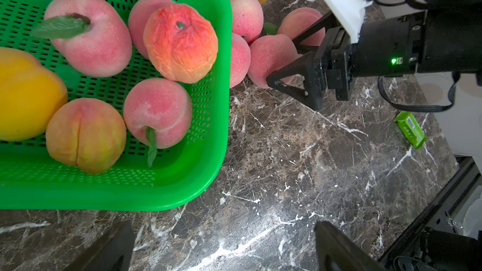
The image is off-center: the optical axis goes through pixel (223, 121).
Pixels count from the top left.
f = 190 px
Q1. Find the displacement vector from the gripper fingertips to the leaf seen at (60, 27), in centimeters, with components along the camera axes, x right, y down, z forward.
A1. (-15.5, -13.7, 8.5)

